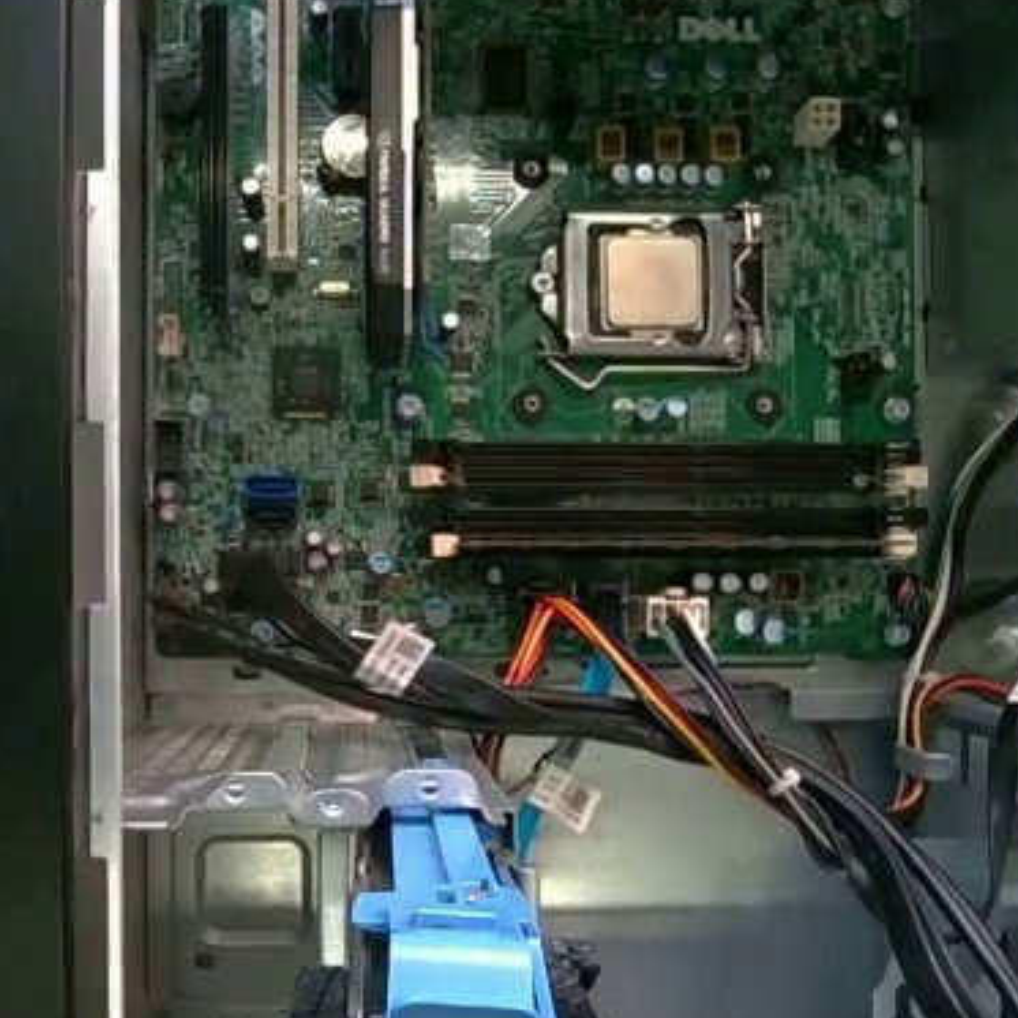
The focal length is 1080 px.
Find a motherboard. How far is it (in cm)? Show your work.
Location: (536, 203)
Edges: (154, 289), (915, 289)
Size in pixels = 915 − 154 = 761 px
Physical size ≈ 24.4 cm
Distance = focal length × physical size / size in pixels = 1080 × 24.4 / 761 = 34.6 cm
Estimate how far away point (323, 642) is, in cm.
28.3
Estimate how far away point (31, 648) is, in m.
0.18
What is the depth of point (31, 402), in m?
0.18
